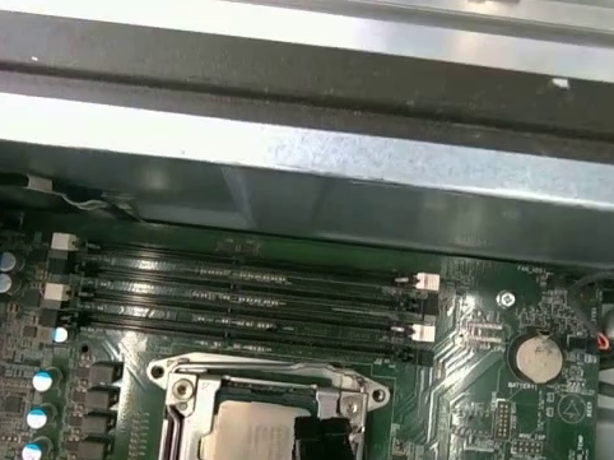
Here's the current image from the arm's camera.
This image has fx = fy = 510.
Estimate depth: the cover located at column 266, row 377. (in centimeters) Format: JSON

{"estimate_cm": 21.0}

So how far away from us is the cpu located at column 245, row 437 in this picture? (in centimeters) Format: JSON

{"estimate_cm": 20.1}

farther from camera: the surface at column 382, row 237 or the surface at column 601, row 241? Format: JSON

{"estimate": "surface at column 382, row 237"}

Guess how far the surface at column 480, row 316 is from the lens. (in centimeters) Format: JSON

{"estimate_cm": 22.1}

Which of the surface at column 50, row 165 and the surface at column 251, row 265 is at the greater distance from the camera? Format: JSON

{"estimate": "surface at column 251, row 265"}

